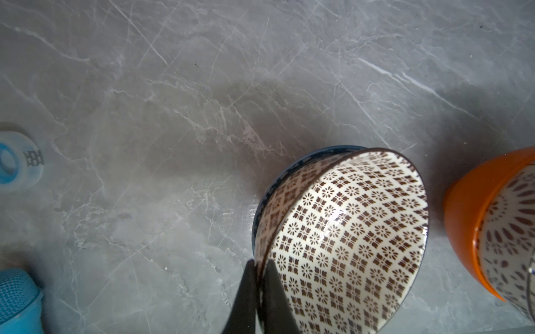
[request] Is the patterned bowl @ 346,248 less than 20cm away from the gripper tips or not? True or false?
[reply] True
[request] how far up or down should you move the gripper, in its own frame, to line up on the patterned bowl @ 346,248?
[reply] Down: 4.2cm
